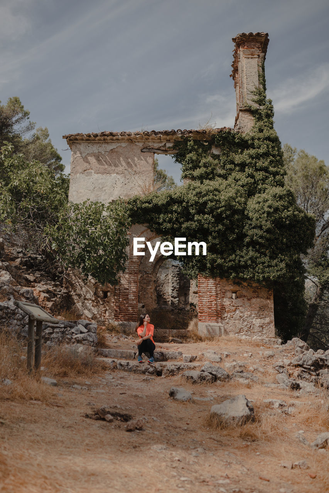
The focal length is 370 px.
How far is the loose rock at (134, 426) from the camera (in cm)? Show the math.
Edge pixels: (125, 426), (143, 424)
Physical span ≈ 22.2 cm
Span in the image = sqrt((143 - 125)^2 + (426 - 424)^2) = 18 px
Distance from the camera = focal length * physical span / span in the image = 370 * 22.2 / 18 = 456.3 cm
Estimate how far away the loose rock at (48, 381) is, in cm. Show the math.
Edge pixels: (40, 379), (56, 383)
Physical span ≈ 27.1 cm
Span in the image = sqrt((56 - 40)^2 + (383 - 379)^2) = 16 px
Distance from the camera = focal length * physical span / span in the image = 370 * 27.1 / 16 = 626.7 cm
